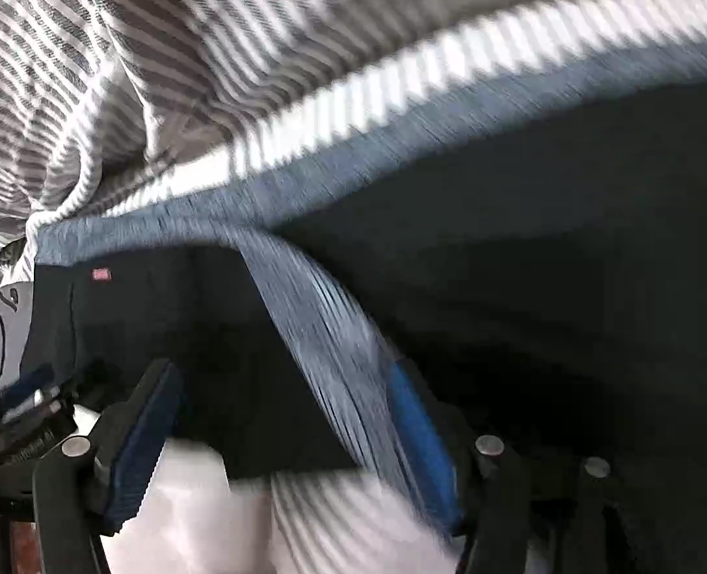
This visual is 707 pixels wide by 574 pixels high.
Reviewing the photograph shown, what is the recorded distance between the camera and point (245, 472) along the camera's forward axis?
228 mm

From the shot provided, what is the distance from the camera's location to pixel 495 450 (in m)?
0.077

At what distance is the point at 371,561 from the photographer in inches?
7.16

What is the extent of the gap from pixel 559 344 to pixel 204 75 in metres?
0.262

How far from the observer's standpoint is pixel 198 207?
0.273 metres

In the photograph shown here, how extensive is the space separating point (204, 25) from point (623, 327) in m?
0.269

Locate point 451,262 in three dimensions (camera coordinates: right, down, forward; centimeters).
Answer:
(4.8, -1.2, 19.3)

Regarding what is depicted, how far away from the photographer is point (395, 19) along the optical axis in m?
0.185

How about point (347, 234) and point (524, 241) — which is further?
point (347, 234)

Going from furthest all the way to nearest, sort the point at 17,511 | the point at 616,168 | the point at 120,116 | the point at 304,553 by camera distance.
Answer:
the point at 120,116 → the point at 304,553 → the point at 616,168 → the point at 17,511

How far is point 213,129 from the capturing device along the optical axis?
28.5cm

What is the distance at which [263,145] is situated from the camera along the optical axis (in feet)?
0.948

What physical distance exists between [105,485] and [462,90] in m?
0.236

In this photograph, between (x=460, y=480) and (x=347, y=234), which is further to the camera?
(x=347, y=234)

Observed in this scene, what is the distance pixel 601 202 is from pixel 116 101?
303mm

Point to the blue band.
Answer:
(324, 329)

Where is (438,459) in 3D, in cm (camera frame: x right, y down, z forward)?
(1.9, 3.6, 7.8)

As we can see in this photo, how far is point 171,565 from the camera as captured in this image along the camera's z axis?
0.821ft
